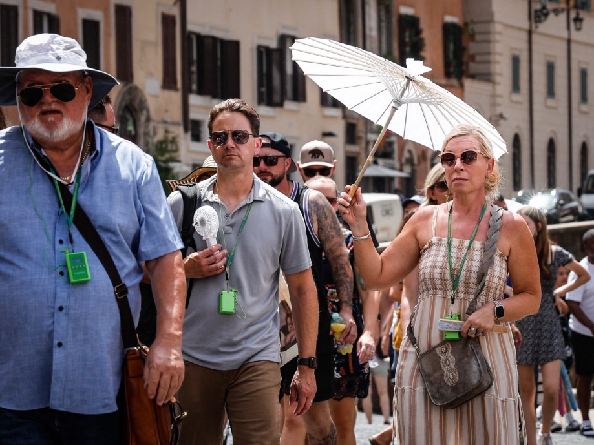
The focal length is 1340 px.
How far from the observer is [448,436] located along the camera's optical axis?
557 centimetres

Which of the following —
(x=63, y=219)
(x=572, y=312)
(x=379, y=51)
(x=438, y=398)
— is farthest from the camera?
(x=379, y=51)

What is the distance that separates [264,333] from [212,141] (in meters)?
0.90

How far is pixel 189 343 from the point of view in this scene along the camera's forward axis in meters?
5.68

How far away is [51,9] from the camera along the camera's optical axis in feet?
92.4

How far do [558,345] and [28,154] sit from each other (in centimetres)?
629

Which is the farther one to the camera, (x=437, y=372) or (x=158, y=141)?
(x=158, y=141)

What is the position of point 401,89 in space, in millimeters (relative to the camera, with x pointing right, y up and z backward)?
(507, 648, -6502)

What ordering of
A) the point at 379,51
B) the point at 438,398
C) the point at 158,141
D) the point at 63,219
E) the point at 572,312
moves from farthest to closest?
1. the point at 379,51
2. the point at 158,141
3. the point at 572,312
4. the point at 438,398
5. the point at 63,219

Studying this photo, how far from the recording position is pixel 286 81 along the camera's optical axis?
121 feet

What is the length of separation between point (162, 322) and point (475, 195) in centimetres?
189

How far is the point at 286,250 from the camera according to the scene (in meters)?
5.86

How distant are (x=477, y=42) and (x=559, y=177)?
23.3 feet

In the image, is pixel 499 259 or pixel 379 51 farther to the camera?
pixel 379 51

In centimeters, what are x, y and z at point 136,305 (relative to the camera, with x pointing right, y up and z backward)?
(-54, -28, -450)

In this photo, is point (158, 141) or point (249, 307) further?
point (158, 141)

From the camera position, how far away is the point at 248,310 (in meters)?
5.64

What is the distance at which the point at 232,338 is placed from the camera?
564 centimetres

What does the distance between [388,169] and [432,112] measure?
35145mm

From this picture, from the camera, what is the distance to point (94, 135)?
456cm

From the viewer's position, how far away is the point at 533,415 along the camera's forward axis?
9.08 meters

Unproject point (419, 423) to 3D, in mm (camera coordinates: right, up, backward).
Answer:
(515, -847, -5627)

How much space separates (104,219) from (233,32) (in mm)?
30606
